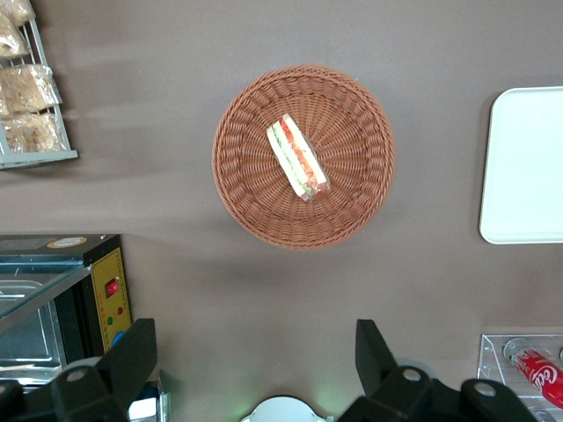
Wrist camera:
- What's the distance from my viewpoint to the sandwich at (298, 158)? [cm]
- approx. 50.3cm
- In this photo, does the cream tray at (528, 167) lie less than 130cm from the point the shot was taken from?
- yes
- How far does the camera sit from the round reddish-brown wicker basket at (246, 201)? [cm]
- approx. 59.9cm
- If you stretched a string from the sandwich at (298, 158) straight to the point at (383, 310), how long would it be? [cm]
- approx. 35.7cm
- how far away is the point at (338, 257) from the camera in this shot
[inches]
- approx. 25.3in
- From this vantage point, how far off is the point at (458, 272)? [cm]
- approx. 63.7cm
